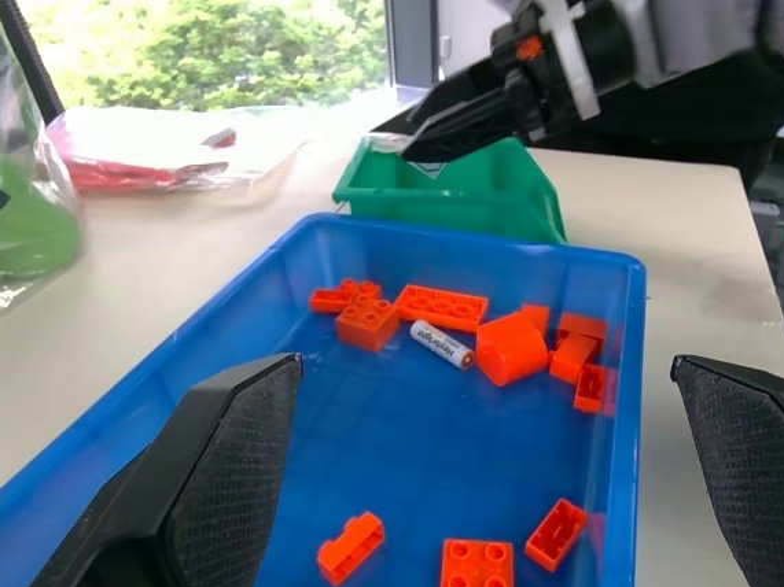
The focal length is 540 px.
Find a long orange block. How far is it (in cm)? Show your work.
Pixel: (339, 556)
Endpoints: (321, 573), (377, 518)
Apparent size = √((377 − 321)² + (573 − 518)²) = 78 px
True size ≈ 3.1 cm
Distance from the camera = focal length × true size ÷ apparent size = 540 × 3.1 ÷ 78 = 21.5 cm
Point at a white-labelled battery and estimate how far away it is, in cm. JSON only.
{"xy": [441, 343], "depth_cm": 32.9}
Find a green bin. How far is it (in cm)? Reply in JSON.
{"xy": [508, 211], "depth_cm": 36.4}
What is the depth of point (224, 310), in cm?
29.3
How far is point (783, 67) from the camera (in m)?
0.269
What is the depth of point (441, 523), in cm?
24.7
